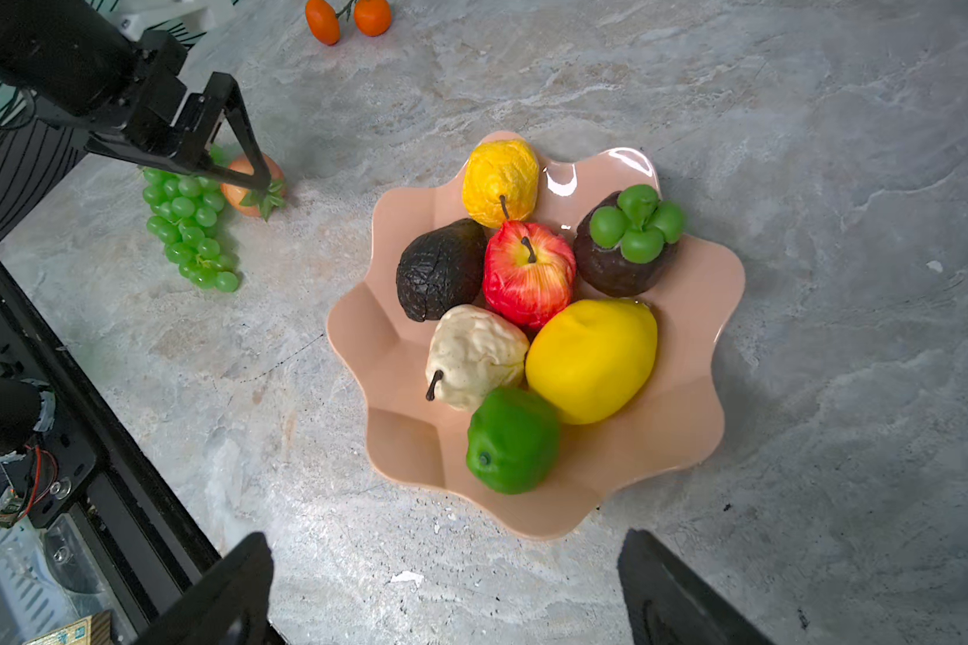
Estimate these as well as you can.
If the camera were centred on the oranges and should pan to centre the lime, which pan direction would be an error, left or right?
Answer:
left
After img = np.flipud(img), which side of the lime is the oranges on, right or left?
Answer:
left
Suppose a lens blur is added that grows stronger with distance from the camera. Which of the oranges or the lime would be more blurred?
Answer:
the oranges
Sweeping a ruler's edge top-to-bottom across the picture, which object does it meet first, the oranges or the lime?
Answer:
the oranges
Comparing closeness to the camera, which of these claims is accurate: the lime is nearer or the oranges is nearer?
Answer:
the lime is nearer
